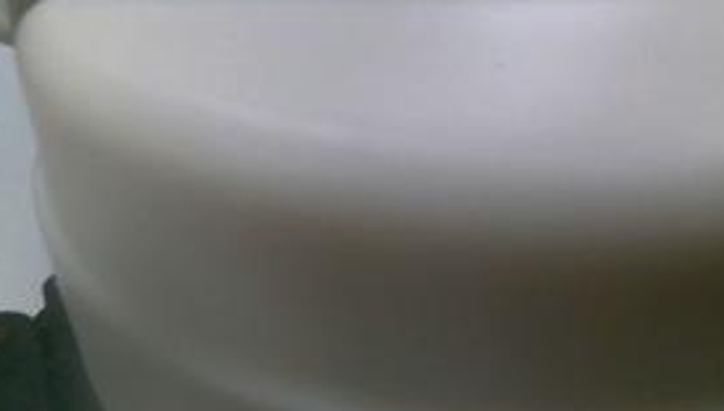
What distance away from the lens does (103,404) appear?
0.246ft

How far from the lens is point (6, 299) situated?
186 millimetres

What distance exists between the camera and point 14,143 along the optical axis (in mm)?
256

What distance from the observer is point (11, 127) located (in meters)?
0.267
